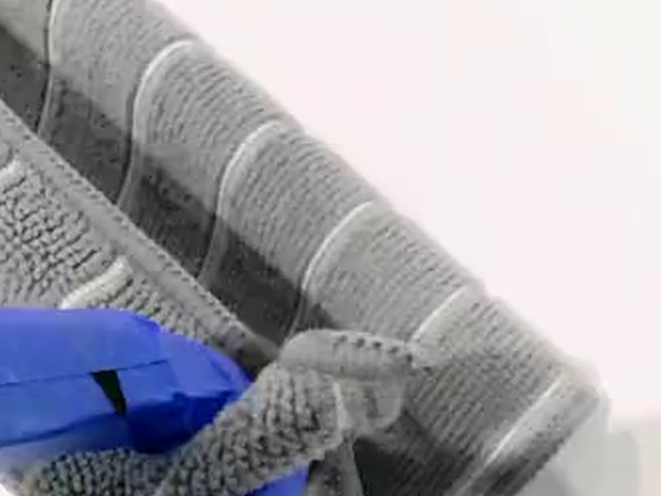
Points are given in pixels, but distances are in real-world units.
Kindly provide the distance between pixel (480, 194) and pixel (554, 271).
From pixel (480, 194) to pixel (554, 271) it is 21 mm.
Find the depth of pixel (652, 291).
From the look of it, pixel (652, 291) is 172 mm from the camera.
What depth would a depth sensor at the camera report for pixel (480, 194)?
The distance from the camera to pixel (480, 194) is 180 mm.
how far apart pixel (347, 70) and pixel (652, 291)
Measured in 3D, the distance from pixel (347, 70) to pixel (652, 291) is 75 mm.
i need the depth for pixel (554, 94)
The estimated depth of pixel (554, 94) from the camera is 172 mm.
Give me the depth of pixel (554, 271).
The photo places pixel (554, 271) at a depth of 177 mm.
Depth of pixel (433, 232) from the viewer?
The camera sees pixel (433, 232) at a depth of 185 mm.
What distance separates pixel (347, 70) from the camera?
The photo places pixel (347, 70) at a depth of 186 mm.
